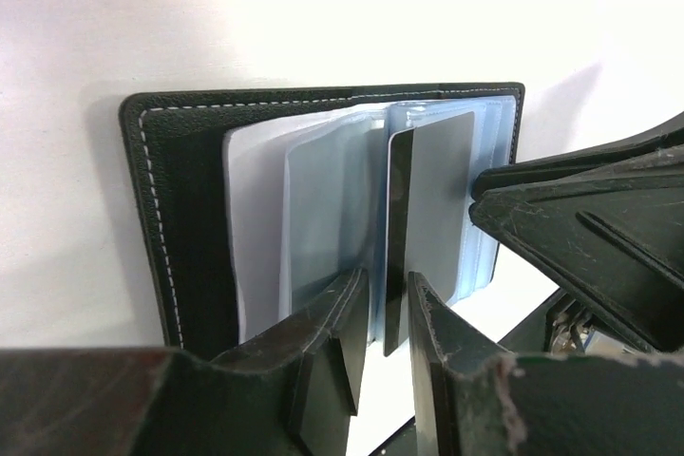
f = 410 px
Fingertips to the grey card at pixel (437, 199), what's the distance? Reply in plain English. Something like 3.6 cm.
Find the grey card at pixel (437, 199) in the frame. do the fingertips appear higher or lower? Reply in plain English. In the frame, the fingertips appear lower than the grey card at pixel (437, 199).
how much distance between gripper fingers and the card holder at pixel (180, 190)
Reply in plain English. 7.6 cm, roughly.
